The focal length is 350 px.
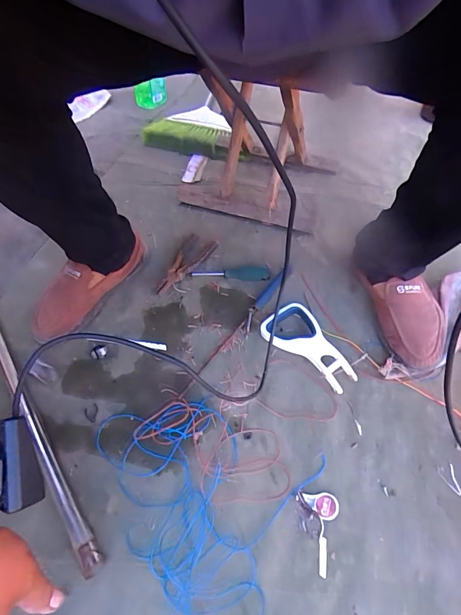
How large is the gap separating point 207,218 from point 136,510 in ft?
1.829

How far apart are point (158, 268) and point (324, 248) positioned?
33.0 centimetres

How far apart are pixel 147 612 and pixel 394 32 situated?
0.570 m

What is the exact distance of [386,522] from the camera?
0.428 metres

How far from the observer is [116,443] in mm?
478

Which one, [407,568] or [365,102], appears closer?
[407,568]

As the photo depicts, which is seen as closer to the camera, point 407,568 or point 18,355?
point 407,568

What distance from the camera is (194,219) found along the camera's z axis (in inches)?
30.19

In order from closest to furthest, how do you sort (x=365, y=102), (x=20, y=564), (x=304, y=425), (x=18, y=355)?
(x=20, y=564)
(x=304, y=425)
(x=18, y=355)
(x=365, y=102)

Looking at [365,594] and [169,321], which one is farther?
[169,321]

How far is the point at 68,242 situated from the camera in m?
0.539

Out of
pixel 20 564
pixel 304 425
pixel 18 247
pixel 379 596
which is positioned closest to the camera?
pixel 20 564

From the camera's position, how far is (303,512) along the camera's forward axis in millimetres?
434

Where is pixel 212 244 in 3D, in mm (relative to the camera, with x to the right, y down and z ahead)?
(-37, -127, 709)

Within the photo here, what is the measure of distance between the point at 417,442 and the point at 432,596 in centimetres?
16.6

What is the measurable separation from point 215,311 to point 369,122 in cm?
81.3

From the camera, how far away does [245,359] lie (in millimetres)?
567

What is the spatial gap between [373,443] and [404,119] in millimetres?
949

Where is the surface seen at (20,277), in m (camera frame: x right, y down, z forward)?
(-0.404, -0.057, 0.674)

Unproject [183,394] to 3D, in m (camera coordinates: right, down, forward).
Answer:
(-0.070, 0.131, 0.524)

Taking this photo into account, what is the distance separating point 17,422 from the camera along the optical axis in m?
0.272

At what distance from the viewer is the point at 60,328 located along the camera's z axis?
0.573m

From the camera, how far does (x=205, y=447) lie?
19.01 inches
